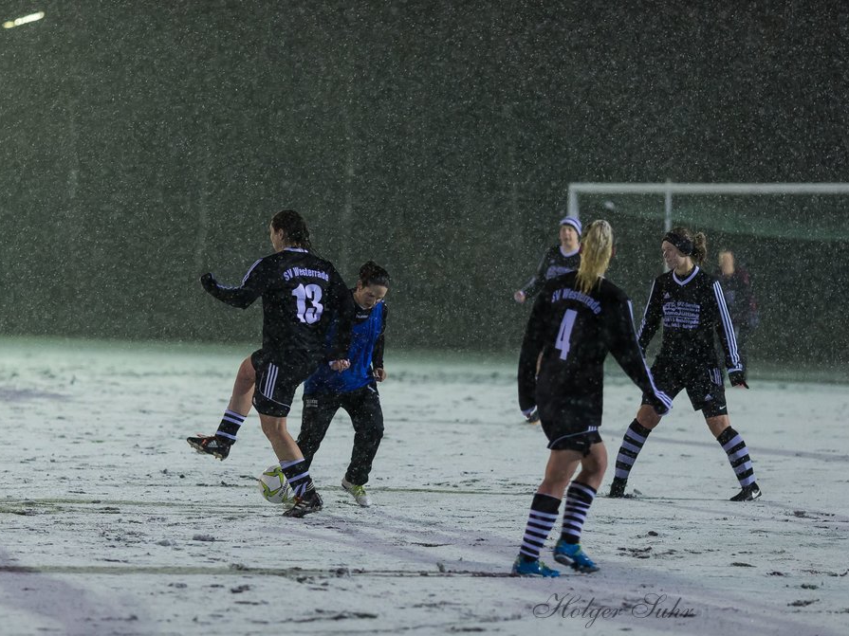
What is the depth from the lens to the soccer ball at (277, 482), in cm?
1728.1
